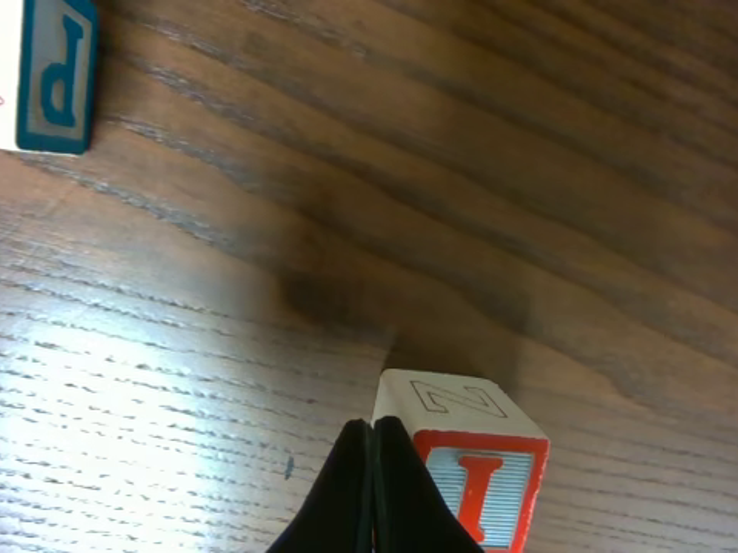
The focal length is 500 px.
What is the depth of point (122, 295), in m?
0.110
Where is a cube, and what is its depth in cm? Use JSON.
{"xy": [482, 444], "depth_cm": 9.8}
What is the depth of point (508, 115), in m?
0.117
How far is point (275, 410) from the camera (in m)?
0.122
